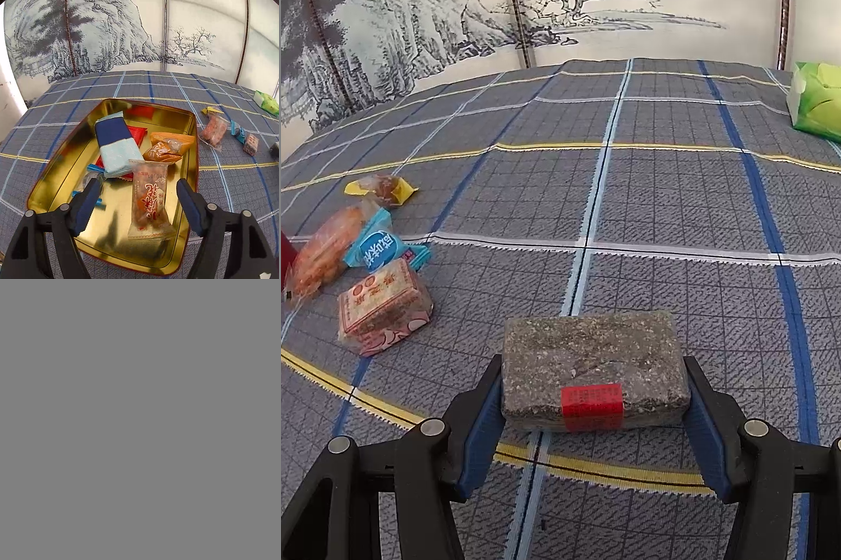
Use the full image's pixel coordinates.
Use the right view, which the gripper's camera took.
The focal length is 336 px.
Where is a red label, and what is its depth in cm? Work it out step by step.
Position in the image: (592, 408)
Endpoints: (561, 409), (622, 406)
Size in pixels = √((622 − 561)² + (409 − 406)²) = 61 px
Physical size ≈ 1.7 cm
Distance = focal length × physical size / size in pixels = 336 × 1.7 / 61 = 9.4 cm
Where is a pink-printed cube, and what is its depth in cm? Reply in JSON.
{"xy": [383, 308], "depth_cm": 13.5}
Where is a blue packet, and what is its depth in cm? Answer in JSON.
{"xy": [375, 246], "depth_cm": 16.3}
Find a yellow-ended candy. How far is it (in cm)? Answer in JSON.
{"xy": [381, 188], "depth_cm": 20.7}
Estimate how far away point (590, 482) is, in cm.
10.1
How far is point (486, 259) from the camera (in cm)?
17.8
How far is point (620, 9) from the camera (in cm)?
45.7
